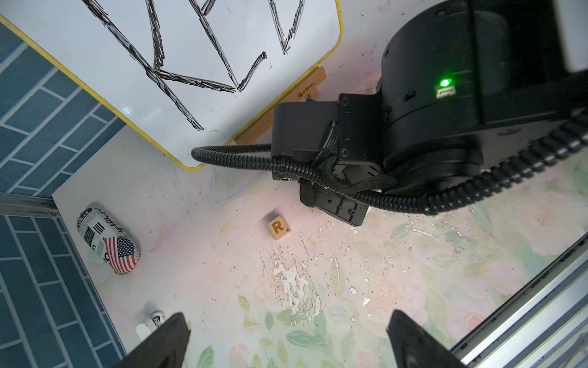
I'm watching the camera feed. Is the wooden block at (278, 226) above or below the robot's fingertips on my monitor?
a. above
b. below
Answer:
a
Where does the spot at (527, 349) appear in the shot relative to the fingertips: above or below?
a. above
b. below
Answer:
b
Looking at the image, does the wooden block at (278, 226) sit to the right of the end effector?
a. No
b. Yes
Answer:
a
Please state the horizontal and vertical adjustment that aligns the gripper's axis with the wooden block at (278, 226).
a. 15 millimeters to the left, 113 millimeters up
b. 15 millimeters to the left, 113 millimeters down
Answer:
b
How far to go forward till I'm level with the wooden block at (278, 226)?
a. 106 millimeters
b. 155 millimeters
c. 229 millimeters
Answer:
c
